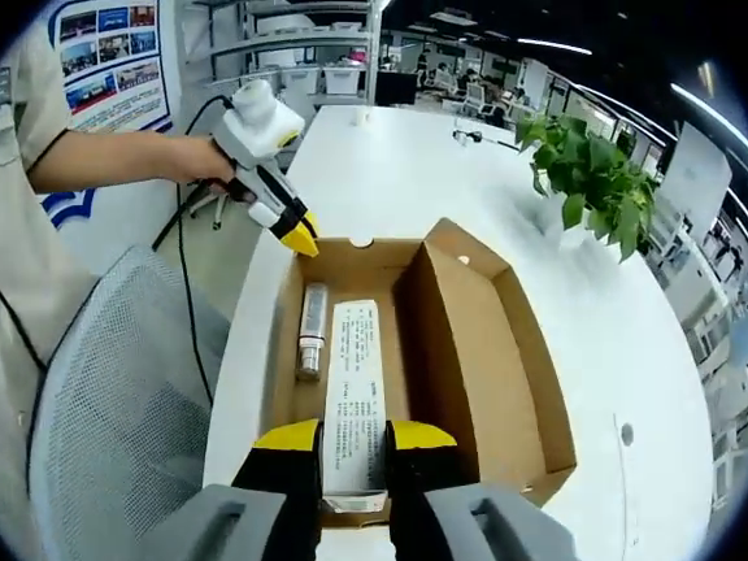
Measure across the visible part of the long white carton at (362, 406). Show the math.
Actual size ≈ 2.6 cm
Edges: (325, 407), (385, 406)
Apparent size = sqrt((385 - 325)^2 + (407 - 406)^2) = 60 px
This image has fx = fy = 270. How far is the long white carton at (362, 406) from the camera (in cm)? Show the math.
Depth = focal length * actual size / apparent size = 270 * 2.6 / 60 = 11.7 cm
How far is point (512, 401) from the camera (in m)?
0.241
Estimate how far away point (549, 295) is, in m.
0.396
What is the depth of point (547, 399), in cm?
25.2
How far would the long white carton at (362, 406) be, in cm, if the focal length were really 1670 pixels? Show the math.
Depth = focal length * actual size / apparent size = 1670 * 2.6 / 60 = 72.4 cm
